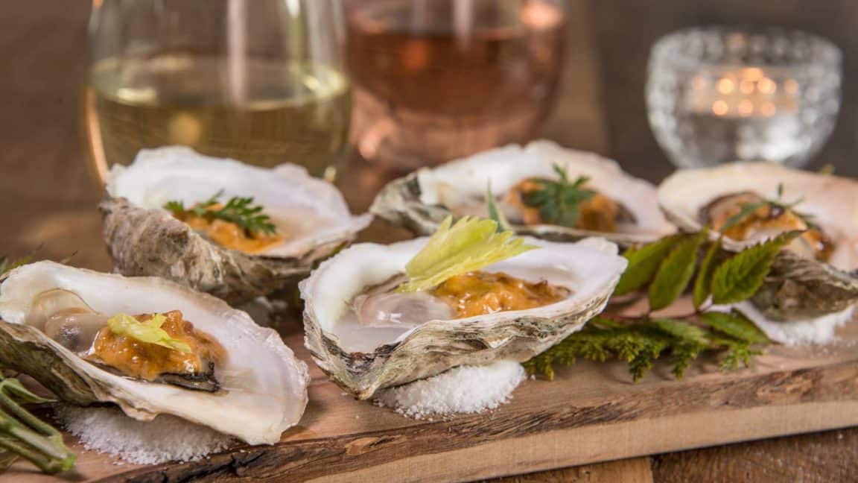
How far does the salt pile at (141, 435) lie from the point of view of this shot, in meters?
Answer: Approximately 0.466 meters.
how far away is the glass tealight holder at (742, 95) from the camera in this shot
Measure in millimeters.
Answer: Approximately 759 millimeters.
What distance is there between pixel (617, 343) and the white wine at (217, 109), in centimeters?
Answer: Approximately 18.8 centimeters.
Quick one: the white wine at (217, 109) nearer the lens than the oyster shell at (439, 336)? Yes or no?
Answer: No.
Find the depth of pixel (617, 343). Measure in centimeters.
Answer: Approximately 52.5 centimeters.
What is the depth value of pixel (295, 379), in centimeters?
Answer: Approximately 48.1 centimeters.
